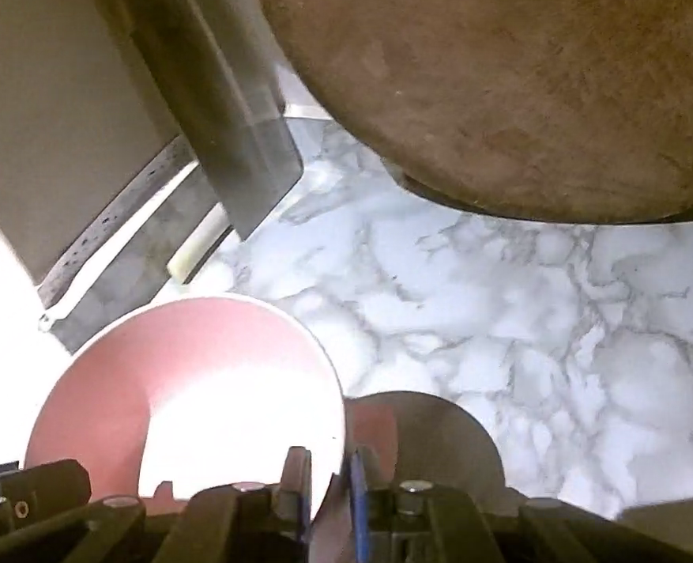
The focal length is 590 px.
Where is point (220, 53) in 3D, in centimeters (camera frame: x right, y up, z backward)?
(-9.2, 17.1, -41.2)

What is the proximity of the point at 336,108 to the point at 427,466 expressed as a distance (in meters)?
0.228

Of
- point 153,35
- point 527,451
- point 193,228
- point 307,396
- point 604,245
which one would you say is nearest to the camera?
point 307,396

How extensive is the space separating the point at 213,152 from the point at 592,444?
1.054 feet

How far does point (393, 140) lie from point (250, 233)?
0.471ft

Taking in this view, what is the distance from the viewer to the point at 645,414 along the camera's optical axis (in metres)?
0.301

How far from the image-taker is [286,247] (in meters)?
0.446

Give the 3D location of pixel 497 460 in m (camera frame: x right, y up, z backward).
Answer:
(0.082, -0.095, -0.300)

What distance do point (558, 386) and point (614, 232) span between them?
0.143 m

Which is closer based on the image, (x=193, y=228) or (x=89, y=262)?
(x=89, y=262)

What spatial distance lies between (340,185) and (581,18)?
0.816 feet

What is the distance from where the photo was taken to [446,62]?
334 mm

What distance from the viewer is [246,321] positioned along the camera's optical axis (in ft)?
0.628

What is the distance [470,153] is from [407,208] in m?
0.084

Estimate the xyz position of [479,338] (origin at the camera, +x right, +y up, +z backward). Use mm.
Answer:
(82, -35, -358)

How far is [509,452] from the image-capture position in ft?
0.992

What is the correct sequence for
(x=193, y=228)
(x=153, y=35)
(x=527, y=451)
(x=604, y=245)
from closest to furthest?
(x=527, y=451), (x=153, y=35), (x=604, y=245), (x=193, y=228)

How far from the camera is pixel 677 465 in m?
0.275

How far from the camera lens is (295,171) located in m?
0.499

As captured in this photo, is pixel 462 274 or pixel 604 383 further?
pixel 462 274

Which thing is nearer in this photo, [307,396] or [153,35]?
[307,396]

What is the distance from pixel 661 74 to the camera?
0.306 m

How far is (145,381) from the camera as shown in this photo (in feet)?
0.652
